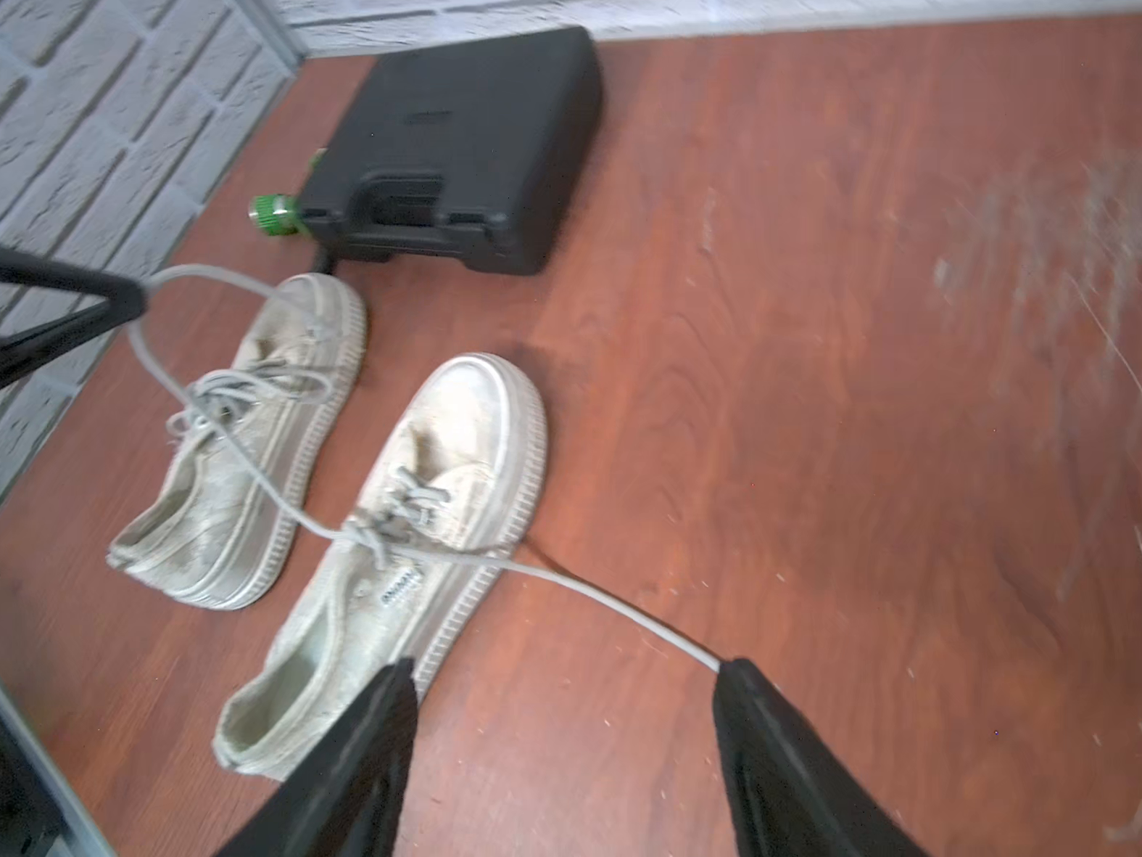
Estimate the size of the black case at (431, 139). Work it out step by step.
True span ~ 21.6 cm
Edge pixels: (336, 131), (586, 154)
Span in the image = sqrt((586 - 336)**2 + (154 - 131)**2) = 251 px
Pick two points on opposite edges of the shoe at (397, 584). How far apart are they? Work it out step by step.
True span ~ 8.5 cm
Edge pixels: (332, 544), (463, 624)
Span in the image = sqrt((463 - 332)**2 + (624 - 544)**2) = 153 px
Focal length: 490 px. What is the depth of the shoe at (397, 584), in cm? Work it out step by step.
Distance = focal length * true span / span in the image = 490 * 8.5 / 153 = 27.2 cm
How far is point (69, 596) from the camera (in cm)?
42.3
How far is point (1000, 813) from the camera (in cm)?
19.6
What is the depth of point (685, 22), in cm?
43.4
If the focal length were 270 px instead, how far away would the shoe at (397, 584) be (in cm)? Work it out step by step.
Distance = focal length * true span / span in the image = 270 * 8.5 / 153 = 15.0 cm
